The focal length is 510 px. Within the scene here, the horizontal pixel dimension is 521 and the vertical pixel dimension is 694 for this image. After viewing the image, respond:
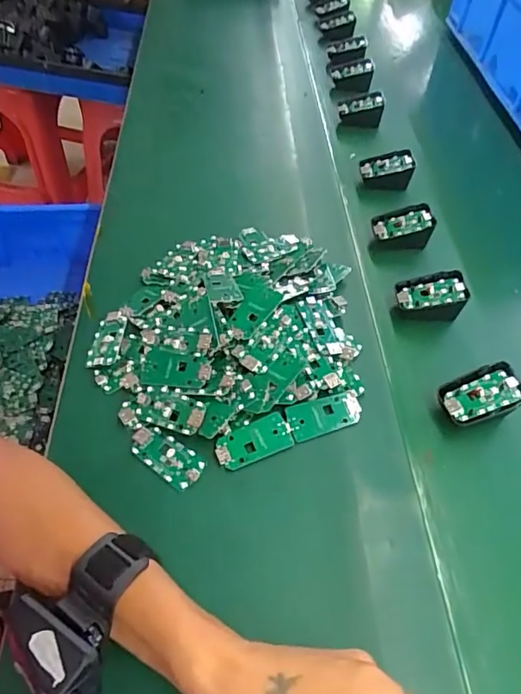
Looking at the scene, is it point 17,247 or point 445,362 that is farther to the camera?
point 17,247

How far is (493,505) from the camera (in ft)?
1.495

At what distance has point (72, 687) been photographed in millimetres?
262

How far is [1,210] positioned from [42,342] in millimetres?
300

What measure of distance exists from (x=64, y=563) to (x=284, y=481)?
0.169 m

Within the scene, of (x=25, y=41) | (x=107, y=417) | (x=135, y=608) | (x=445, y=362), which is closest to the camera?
(x=135, y=608)

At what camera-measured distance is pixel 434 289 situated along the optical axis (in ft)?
1.721

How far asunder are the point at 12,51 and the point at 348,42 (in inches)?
33.67

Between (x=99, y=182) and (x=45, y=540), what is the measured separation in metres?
1.508

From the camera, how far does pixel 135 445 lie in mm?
421

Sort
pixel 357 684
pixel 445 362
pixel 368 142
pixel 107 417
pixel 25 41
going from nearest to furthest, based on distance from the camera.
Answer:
pixel 357 684 < pixel 107 417 < pixel 445 362 < pixel 368 142 < pixel 25 41

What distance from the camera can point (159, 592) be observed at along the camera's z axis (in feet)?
0.953

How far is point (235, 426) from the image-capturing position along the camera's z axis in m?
0.429

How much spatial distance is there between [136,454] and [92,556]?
120mm

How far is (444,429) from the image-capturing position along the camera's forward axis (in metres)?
0.471

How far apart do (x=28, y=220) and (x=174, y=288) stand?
25.76 inches

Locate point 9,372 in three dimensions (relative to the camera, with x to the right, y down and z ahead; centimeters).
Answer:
(-42.3, 4.3, 86.1)

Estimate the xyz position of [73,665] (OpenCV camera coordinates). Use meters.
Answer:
(-0.098, 0.166, 0.267)

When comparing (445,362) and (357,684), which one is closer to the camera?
(357,684)

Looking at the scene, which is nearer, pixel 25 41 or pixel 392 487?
pixel 392 487

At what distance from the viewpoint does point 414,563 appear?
0.371 meters

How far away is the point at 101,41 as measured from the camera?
152.1 centimetres

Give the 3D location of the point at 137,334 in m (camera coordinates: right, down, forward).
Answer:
(-0.118, -0.012, 0.490)
